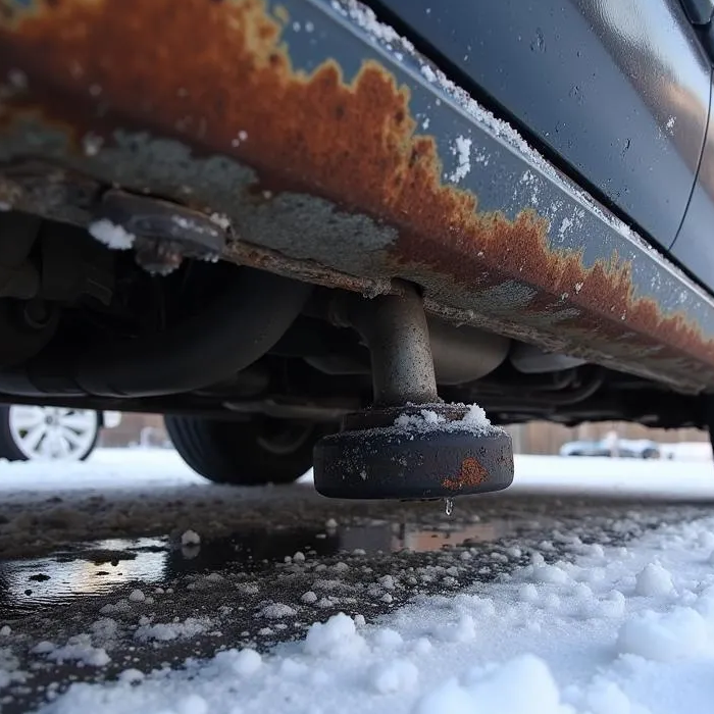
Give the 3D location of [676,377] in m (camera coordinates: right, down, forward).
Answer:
(0.70, 0.05, 1.59)

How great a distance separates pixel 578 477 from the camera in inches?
186

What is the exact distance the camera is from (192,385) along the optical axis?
1224 millimetres

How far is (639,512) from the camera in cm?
221

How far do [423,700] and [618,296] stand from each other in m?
0.74

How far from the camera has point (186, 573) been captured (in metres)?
1.24

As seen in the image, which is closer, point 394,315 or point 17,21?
point 17,21

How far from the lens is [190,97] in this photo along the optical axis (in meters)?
0.55

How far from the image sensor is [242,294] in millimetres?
1079

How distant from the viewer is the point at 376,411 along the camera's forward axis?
991mm

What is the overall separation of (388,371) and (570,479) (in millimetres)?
3753

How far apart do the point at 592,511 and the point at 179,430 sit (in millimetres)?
1761

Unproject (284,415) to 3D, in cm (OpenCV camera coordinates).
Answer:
(-21, 17, 213)

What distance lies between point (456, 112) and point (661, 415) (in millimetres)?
2166

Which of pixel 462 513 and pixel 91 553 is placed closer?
pixel 91 553

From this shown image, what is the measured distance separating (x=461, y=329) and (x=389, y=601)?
54 centimetres

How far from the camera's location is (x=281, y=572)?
1240mm

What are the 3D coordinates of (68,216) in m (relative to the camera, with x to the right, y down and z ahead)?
(-0.24, -0.12, 0.61)

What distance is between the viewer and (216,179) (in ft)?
1.99

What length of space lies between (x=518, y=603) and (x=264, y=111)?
722 millimetres

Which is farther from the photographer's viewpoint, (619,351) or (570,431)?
(570,431)

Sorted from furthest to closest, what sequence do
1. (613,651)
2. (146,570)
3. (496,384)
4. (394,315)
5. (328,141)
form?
(496,384)
(146,570)
(394,315)
(613,651)
(328,141)

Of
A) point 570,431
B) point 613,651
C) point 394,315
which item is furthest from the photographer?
point 570,431
